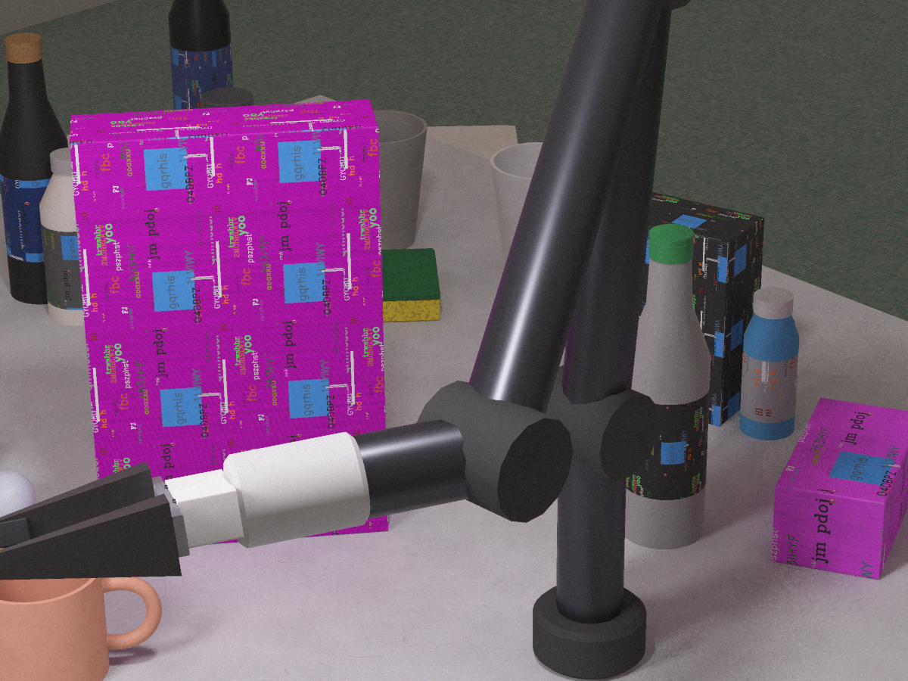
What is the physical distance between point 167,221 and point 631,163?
13.59 inches

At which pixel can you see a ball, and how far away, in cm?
(15, 492), 174.3 cm

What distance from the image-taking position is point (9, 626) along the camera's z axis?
153.1 centimetres

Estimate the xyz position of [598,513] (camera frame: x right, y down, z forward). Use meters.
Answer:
(0.091, 0.109, 1.538)

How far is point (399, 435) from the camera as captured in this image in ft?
4.043

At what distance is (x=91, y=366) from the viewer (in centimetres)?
166.5

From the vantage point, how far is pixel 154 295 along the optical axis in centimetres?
164.8

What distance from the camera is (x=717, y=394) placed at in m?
1.881

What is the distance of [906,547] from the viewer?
1725mm

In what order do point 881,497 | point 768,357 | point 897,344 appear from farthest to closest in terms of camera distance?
1. point 897,344
2. point 768,357
3. point 881,497

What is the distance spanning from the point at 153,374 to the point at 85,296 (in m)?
0.075

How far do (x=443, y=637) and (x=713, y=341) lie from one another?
37.3 centimetres

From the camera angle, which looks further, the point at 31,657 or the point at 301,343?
the point at 301,343

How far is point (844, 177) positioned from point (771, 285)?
8.416ft

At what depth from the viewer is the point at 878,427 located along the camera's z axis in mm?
1758

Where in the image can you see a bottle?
[677,397]

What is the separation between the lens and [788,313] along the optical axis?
1.837m

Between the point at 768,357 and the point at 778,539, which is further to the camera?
the point at 768,357

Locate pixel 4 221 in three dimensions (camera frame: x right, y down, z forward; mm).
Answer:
(-386, -102, 2093)
